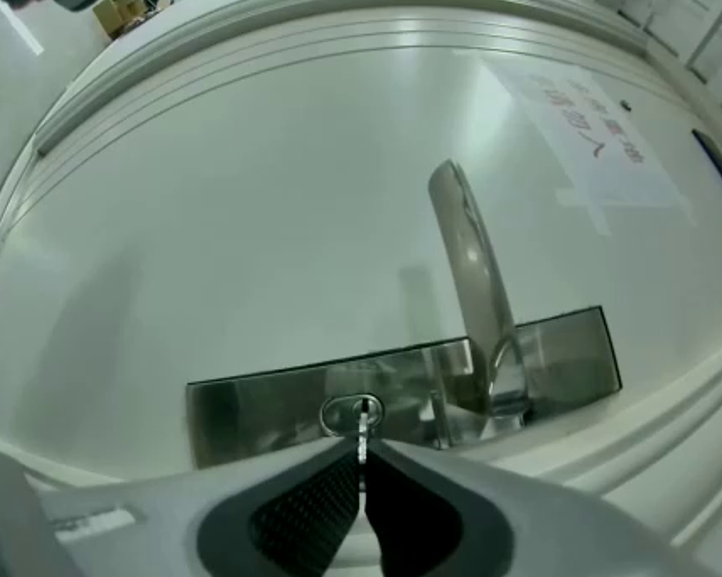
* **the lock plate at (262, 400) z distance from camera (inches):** 6.0
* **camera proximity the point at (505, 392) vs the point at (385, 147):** point at (505, 392)
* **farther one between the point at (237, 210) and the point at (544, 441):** point at (237, 210)
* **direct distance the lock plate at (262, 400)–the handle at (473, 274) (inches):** 5.8
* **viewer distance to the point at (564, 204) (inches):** 7.6
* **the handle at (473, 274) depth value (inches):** 4.4
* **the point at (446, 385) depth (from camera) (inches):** 5.7
